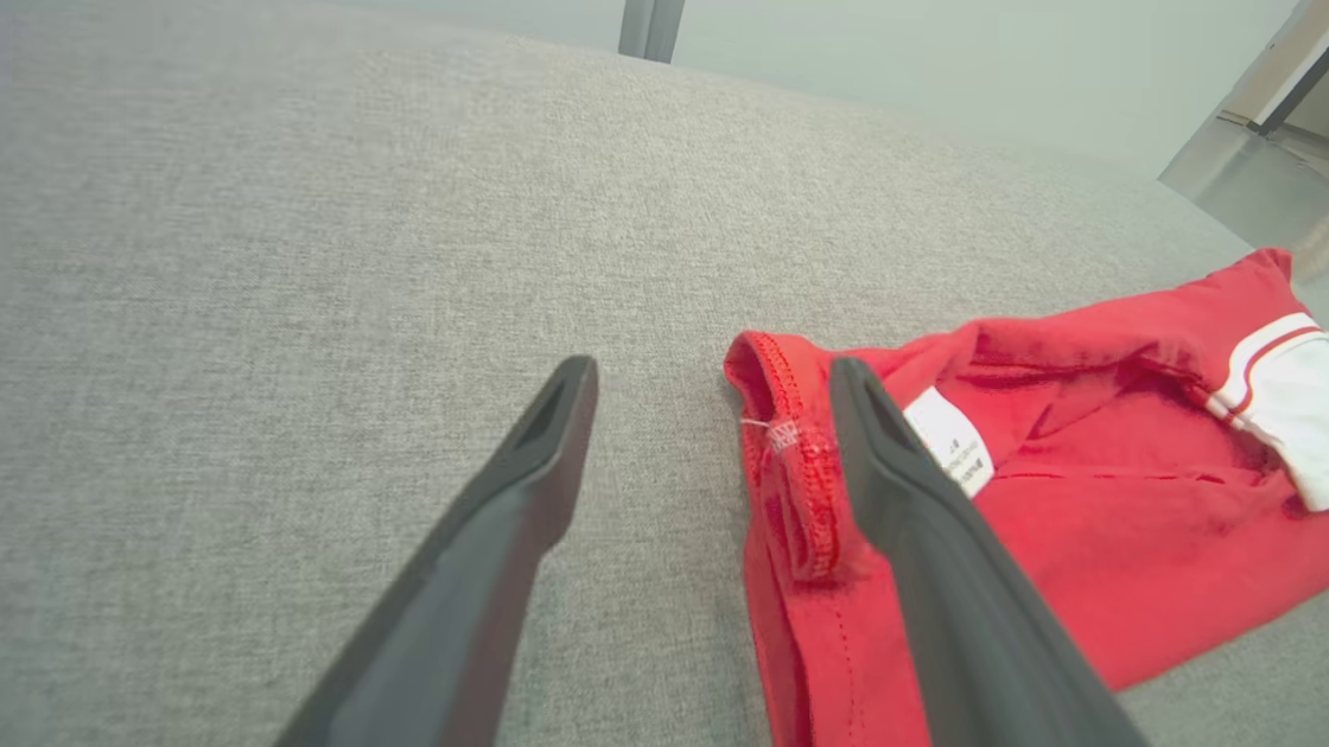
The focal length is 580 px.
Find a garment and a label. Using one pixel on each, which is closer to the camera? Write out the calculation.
Garment: at (1156, 426), depth ≈ 23.9 cm
Label: at (940, 423), depth ≈ 15.9 cm
Compare the depths: 15.9 < 23.9
Closer: label
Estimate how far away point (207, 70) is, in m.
0.243
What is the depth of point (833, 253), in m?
0.262
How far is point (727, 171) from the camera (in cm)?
29.1
